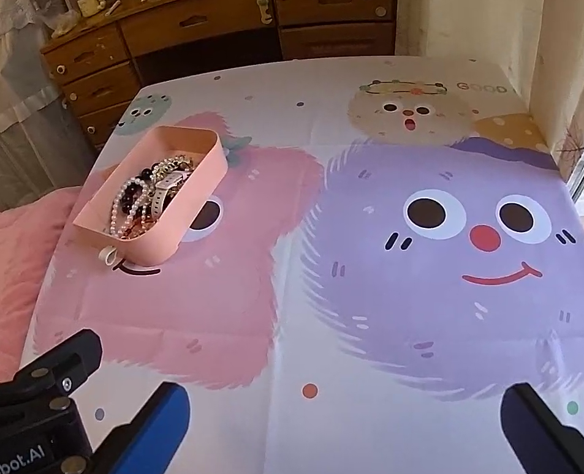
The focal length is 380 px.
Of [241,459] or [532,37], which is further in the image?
[532,37]

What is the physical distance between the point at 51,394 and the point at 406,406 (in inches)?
10.06

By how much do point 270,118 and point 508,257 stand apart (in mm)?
361

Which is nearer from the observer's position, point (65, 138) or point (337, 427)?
point (337, 427)

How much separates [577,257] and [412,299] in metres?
0.193

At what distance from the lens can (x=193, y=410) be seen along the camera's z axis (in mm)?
297

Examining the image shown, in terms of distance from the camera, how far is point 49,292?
0.410 m

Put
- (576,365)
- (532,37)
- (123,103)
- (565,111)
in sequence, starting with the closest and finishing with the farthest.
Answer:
(576,365), (565,111), (532,37), (123,103)

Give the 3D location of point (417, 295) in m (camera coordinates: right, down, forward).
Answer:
(0.112, 0.052, 0.322)

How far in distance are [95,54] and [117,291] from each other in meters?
1.060

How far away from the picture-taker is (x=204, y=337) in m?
0.336

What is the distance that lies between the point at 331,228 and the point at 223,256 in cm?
11.4

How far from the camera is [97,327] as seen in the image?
14.37 inches

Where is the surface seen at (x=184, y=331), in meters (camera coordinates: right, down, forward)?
(-0.106, 0.088, 0.343)

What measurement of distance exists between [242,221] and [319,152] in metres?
0.131

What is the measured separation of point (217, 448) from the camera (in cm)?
27.3

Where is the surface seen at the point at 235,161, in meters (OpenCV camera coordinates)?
(-0.073, -0.097, 0.472)

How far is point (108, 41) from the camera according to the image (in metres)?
1.006

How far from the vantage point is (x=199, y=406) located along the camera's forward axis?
0.974 feet

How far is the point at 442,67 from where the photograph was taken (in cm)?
54.7

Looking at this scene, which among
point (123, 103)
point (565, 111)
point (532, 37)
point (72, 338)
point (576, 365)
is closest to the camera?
point (72, 338)

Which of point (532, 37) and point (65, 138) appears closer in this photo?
point (532, 37)

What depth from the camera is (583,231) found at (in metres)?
0.325
